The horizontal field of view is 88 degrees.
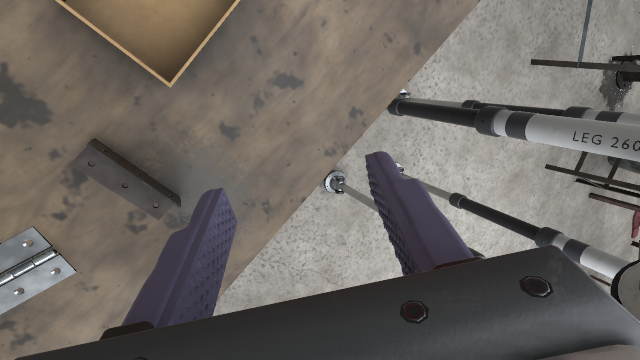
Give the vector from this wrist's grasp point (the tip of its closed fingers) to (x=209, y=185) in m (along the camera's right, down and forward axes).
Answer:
(-0.086, 0.000, 0.136)

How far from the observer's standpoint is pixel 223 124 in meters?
0.28

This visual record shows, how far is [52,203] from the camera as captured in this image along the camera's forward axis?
0.813 ft

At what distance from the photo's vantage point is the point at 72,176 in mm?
248

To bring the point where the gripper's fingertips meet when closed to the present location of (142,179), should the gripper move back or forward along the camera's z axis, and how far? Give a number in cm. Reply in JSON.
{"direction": "forward", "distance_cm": 9.3}

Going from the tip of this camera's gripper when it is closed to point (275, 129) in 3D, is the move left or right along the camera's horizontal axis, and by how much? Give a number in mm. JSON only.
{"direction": "left", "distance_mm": 30}

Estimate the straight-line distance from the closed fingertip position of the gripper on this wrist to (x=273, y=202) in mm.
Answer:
169

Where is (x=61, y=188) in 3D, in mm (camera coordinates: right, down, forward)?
(-192, 6, 247)

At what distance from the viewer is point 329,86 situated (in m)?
0.31

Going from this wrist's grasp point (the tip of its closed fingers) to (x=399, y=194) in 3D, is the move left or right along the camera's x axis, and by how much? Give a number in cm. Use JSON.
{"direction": "right", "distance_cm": 3.6}

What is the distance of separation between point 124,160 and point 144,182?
26 mm

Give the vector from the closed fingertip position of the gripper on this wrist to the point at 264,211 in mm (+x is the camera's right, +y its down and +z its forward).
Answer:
(-43, 26, 164)

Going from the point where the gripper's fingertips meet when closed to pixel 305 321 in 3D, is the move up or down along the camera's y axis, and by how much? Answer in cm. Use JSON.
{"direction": "down", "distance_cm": 2.1}

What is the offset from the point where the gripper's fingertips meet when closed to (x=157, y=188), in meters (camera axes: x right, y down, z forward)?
(-0.114, 0.002, 0.101)

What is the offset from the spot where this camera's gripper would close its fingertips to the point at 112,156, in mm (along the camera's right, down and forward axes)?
(-139, -21, 86)

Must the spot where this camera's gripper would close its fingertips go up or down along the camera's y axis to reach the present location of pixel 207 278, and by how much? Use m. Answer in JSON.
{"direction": "down", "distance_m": 0.029}

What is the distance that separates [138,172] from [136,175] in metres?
0.01

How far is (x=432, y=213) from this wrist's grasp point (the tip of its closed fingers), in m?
0.07

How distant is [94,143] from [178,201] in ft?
0.23

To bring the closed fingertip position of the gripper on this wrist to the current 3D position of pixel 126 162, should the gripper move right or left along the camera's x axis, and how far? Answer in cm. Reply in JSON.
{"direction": "left", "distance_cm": 13.6}
